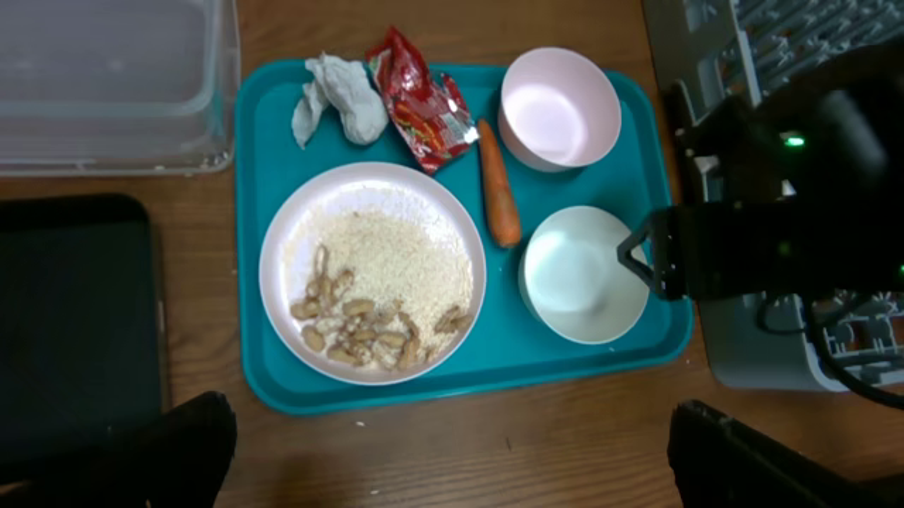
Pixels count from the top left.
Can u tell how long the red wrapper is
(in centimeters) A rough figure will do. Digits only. 12
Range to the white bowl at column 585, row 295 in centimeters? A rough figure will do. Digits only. 43
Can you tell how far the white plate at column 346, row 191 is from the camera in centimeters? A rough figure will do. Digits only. 40
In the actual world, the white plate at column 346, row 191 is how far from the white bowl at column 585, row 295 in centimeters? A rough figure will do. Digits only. 24
